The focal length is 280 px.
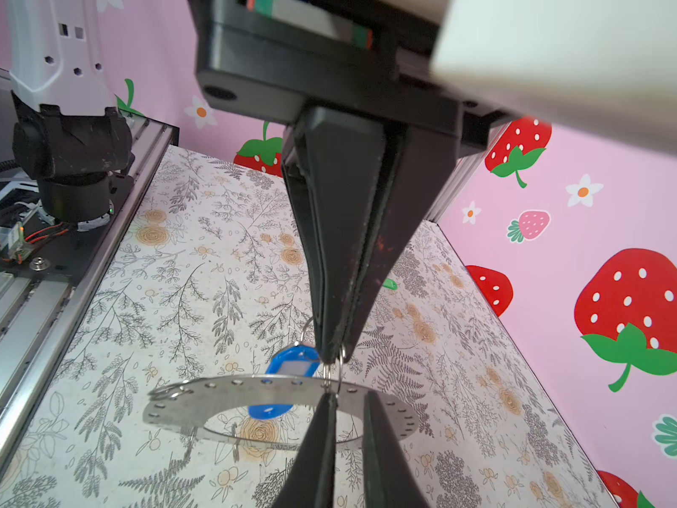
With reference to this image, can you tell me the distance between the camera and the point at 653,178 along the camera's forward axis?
1.507ft

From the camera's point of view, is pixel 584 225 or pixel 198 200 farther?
pixel 584 225

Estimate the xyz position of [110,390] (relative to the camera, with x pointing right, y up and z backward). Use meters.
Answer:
(-0.211, -0.118, -0.276)

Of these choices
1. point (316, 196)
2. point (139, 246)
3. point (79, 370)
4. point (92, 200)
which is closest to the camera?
point (316, 196)

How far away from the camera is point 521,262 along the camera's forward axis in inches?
25.29

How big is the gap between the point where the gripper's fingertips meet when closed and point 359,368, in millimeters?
321

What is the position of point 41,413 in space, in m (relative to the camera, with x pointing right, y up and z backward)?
(-0.245, -0.124, -0.248)

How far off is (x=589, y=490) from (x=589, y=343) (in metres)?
0.216

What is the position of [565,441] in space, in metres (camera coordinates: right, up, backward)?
(0.375, -0.289, -0.461)

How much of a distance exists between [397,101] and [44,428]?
1.142ft

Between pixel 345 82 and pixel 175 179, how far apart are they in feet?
1.762

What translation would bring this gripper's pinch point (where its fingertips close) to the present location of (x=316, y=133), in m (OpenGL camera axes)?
(-0.008, 0.076, 0.025)

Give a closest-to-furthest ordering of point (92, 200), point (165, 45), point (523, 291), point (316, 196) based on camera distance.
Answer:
point (316, 196) → point (92, 200) → point (165, 45) → point (523, 291)

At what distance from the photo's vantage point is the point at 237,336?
361mm

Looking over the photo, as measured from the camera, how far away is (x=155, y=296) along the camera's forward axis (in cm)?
35.3

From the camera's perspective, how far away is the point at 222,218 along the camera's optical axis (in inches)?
19.47

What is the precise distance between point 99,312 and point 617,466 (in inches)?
30.14

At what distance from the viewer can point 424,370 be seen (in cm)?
44.3

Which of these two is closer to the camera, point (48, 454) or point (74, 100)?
point (48, 454)

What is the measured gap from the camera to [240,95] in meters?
0.071

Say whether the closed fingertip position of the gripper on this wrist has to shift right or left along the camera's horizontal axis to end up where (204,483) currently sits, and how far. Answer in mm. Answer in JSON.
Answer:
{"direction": "left", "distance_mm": 119}

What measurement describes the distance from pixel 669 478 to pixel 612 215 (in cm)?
38.6

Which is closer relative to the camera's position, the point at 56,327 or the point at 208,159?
the point at 56,327

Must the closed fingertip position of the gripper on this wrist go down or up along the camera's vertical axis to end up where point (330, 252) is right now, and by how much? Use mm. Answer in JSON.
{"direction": "up", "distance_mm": 49}

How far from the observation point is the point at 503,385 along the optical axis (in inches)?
19.46

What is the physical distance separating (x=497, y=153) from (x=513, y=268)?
296 millimetres

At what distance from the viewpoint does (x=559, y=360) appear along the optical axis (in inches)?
21.39
